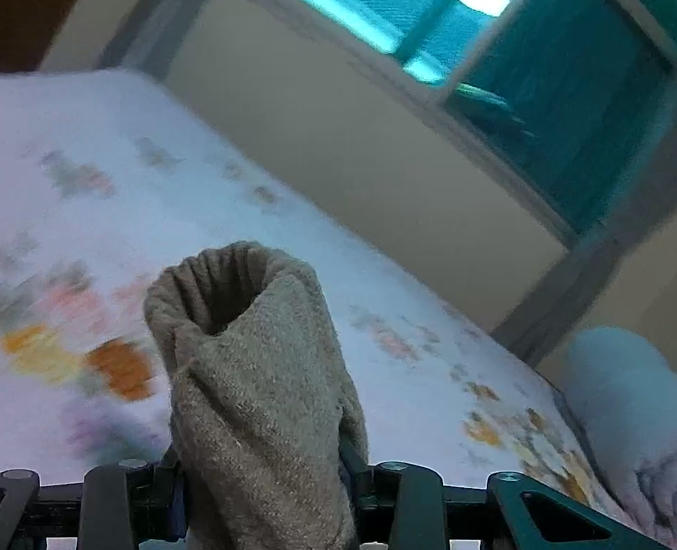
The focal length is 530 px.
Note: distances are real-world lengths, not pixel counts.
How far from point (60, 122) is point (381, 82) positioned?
1.195 meters

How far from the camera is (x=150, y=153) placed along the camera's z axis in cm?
76.9

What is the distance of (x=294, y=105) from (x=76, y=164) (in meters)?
1.141

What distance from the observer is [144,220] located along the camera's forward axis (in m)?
0.552

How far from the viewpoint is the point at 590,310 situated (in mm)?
1858

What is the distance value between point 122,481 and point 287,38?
1.655 meters

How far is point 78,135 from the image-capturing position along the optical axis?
620 millimetres

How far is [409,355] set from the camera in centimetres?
76.9

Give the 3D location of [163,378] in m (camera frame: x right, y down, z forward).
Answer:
(-0.126, 0.074, 0.360)

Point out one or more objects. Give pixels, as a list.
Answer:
- window [461, 13]

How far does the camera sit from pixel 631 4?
1553mm

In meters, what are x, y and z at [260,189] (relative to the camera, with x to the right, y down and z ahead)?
(-0.155, -0.174, 1.049)

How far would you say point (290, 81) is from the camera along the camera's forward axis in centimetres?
157.9

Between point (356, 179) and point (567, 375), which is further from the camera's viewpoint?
point (356, 179)

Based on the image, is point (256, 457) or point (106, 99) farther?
point (106, 99)

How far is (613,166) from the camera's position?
5.955ft

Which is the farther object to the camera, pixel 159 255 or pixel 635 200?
pixel 635 200

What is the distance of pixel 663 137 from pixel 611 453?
3.860ft
